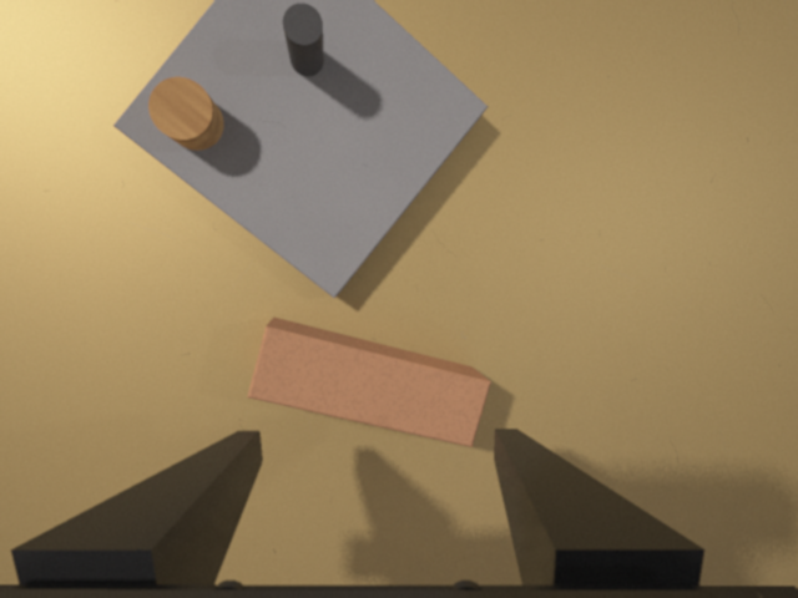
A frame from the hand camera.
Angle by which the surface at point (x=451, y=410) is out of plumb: 90°
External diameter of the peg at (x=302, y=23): 1.1cm
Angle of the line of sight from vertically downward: 10°
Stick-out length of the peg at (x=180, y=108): 1.5cm
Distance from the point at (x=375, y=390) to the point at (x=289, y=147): 8.2cm
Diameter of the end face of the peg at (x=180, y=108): 1.7cm
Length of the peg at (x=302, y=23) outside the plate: 2.4cm
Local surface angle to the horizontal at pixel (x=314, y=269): 0°
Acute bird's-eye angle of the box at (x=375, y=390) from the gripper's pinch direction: 17°
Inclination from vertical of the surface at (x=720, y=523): 90°
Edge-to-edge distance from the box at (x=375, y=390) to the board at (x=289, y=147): 1.3cm
